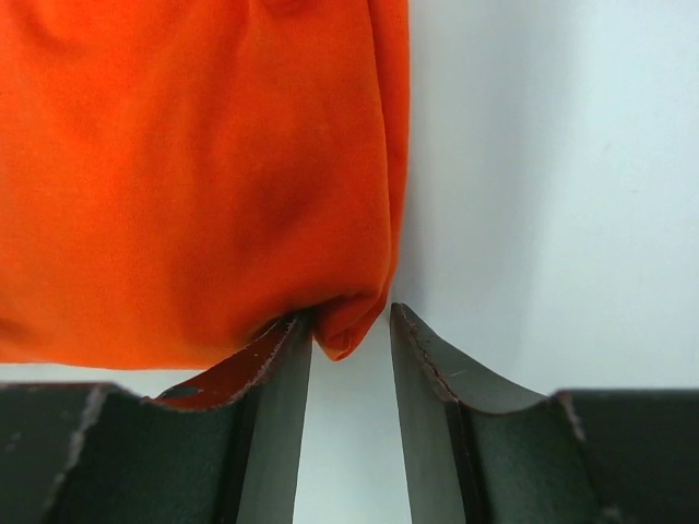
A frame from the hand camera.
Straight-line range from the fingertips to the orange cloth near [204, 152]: 70 mm.
